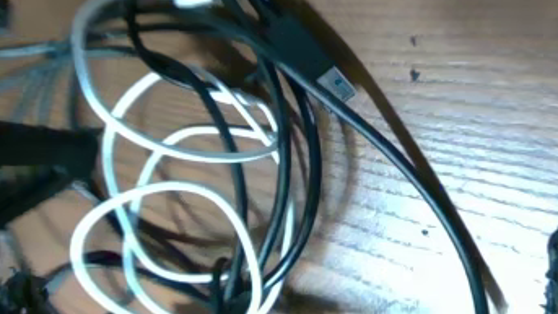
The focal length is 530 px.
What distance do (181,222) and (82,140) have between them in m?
0.084

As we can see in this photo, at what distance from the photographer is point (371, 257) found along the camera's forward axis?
0.642ft

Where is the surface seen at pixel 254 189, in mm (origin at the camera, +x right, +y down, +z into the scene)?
(-10, 13, 219)

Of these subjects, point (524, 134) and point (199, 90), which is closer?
point (524, 134)

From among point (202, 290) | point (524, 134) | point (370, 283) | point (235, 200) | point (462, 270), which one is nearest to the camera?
point (524, 134)

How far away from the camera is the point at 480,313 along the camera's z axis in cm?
17.2

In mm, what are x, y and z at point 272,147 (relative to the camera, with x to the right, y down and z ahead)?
(-2, -4, 197)

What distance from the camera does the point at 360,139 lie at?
0.187 meters

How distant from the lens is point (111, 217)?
27.0cm

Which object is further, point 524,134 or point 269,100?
point 269,100

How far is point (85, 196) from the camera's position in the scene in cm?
28.5

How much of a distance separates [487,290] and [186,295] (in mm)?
136

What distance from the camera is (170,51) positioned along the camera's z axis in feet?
0.751

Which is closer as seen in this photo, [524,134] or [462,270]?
[524,134]

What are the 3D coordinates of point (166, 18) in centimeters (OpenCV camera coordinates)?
(-4.7, -5.8, 21.6)

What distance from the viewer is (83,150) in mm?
172

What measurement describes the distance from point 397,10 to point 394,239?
0.079 meters

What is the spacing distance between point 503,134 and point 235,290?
0.390 ft

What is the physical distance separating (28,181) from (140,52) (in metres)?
0.072

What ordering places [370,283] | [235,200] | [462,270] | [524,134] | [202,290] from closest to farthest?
1. [524,134]
2. [462,270]
3. [370,283]
4. [235,200]
5. [202,290]

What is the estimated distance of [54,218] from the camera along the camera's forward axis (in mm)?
305

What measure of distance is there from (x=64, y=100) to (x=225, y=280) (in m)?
0.136

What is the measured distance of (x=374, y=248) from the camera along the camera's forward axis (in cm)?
19.4
